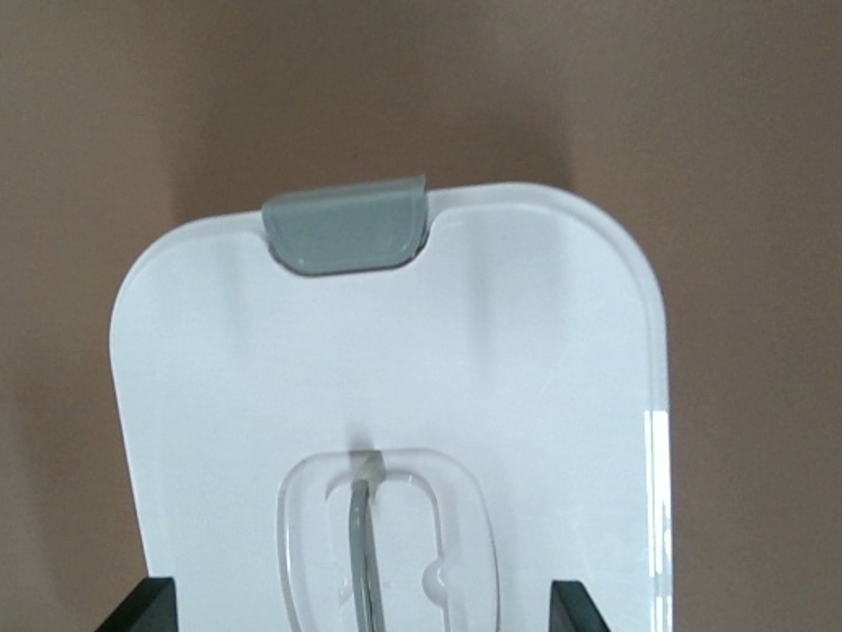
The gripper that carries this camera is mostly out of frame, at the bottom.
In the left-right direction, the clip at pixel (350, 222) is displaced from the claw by 0.010 metres left.
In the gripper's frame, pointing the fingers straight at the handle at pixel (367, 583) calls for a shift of 0.005 metres left and 0.038 metres down.
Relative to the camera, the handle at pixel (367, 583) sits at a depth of 0.275 metres.
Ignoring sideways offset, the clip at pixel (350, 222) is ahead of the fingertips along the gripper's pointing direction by 0.088 metres.
